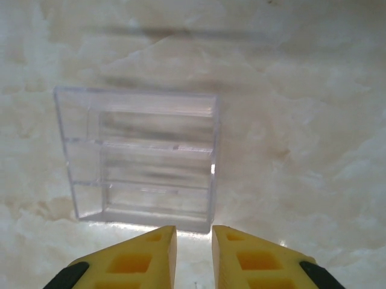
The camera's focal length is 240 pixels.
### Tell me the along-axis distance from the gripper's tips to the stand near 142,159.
12.0 cm

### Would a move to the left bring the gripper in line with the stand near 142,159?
yes

